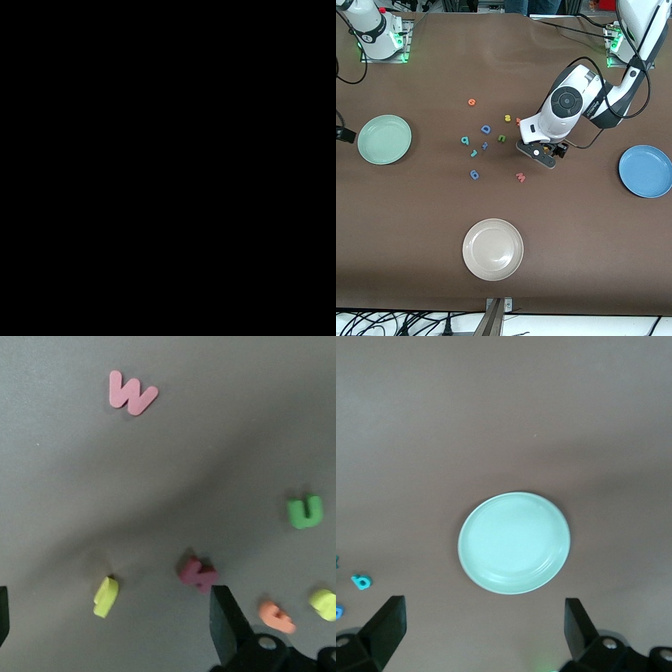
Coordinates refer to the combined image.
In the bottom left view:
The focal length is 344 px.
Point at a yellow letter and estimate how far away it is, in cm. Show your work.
Pixel: (106, 595)
Opposite edges: (96, 614), (115, 578)
Span in the image = √((115 − 96)² + (614 − 578)²) = 41 px
Real span ≈ 2.9 cm
Depth = focal length × real span ÷ span in the image = 344 × 2.9 ÷ 41 = 24.3 cm
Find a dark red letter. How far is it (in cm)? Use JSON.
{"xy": [198, 573], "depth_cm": 26.6}
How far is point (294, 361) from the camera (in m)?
0.26
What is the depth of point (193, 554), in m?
0.27
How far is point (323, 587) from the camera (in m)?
0.29
